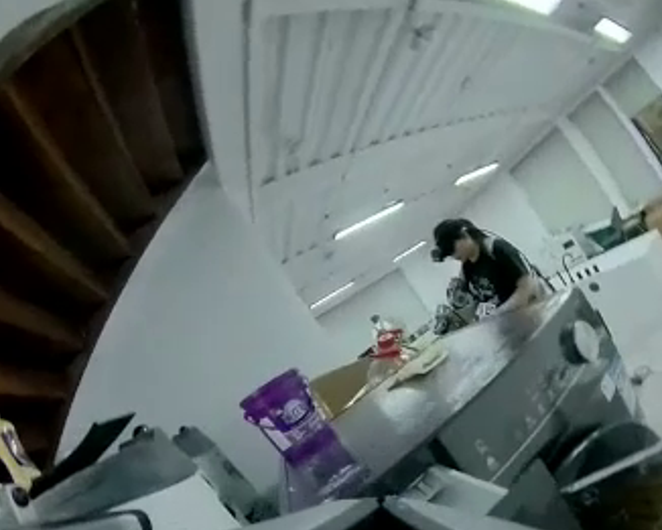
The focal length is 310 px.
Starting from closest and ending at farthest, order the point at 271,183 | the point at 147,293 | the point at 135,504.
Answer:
the point at 135,504 < the point at 147,293 < the point at 271,183

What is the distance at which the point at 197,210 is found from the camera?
1.97 m

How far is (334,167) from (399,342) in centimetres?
248.1

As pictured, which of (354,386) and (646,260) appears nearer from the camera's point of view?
(354,386)

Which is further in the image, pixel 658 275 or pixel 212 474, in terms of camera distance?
pixel 658 275

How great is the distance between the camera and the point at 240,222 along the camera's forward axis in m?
2.03

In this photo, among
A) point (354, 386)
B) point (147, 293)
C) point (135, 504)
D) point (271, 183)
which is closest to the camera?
point (135, 504)

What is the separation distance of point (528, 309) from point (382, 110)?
108.67 inches

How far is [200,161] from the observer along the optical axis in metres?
2.01

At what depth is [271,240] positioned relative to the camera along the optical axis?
12.245 ft

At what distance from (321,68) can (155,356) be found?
2.05 meters

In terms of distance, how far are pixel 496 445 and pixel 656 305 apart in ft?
9.20

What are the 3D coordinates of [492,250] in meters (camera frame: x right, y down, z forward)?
(0.835, -0.107, 1.511)

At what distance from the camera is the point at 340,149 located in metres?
3.02

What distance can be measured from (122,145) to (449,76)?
278.9 cm

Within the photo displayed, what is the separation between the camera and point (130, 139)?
4.668 ft

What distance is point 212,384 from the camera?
1.55m

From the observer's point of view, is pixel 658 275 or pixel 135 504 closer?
pixel 135 504

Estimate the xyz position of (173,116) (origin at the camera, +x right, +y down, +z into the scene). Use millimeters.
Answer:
(-859, -836, 1655)

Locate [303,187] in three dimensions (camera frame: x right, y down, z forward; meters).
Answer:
(-0.276, -0.770, 3.181)

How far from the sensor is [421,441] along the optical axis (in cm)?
28.5

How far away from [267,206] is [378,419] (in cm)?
280.8

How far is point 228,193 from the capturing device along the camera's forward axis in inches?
87.29
